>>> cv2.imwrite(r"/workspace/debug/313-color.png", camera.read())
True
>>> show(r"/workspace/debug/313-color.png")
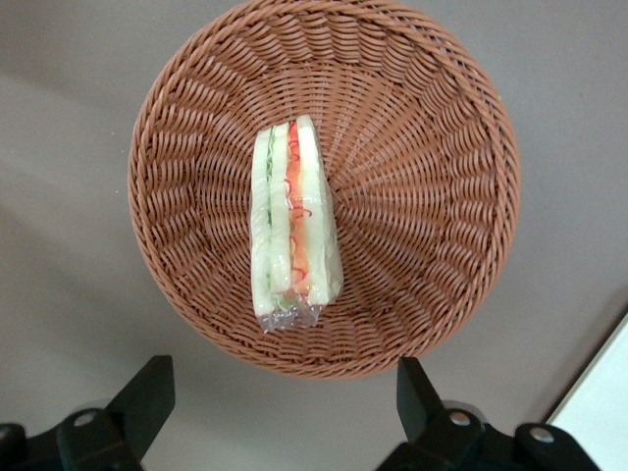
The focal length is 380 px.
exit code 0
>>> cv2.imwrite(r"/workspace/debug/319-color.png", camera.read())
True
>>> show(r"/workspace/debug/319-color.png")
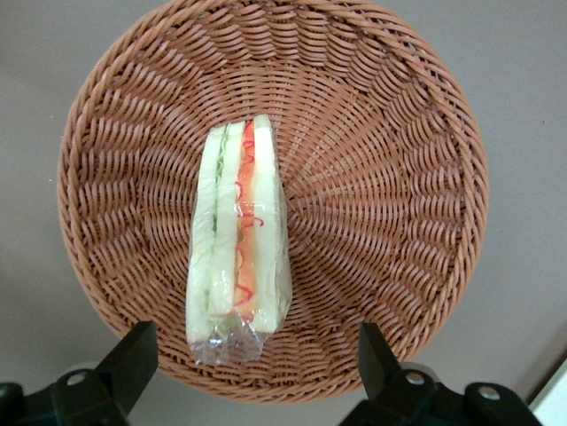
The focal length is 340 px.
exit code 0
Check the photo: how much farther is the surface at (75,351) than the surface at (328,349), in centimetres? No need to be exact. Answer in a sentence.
In this image, the surface at (75,351) is behind the surface at (328,349) by roughly 5 cm.

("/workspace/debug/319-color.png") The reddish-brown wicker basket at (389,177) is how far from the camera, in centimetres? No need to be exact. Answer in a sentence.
In camera coordinates, the reddish-brown wicker basket at (389,177) has a depth of 26 cm.

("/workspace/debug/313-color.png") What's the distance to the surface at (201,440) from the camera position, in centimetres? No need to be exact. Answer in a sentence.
The distance from the camera to the surface at (201,440) is 43 cm.

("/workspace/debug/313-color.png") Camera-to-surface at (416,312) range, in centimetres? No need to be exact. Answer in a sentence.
In camera coordinates, the surface at (416,312) has a depth of 32 cm.

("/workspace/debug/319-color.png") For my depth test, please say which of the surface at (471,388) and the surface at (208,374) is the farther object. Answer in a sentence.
Of the surface at (471,388) and the surface at (208,374), the one with the larger depth is the surface at (208,374).

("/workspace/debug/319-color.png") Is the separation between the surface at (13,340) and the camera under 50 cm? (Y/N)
Y

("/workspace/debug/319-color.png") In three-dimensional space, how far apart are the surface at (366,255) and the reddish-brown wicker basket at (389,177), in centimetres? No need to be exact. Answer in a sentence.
The distance of the surface at (366,255) from the reddish-brown wicker basket at (389,177) is about 6 cm.

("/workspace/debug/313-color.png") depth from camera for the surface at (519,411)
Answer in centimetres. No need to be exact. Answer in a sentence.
The surface at (519,411) sits 38 cm from the camera.

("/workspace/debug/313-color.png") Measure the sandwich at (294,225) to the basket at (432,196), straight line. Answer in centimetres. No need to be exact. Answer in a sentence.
The basket at (432,196) lies at a distance from the sandwich at (294,225) of about 13 cm.

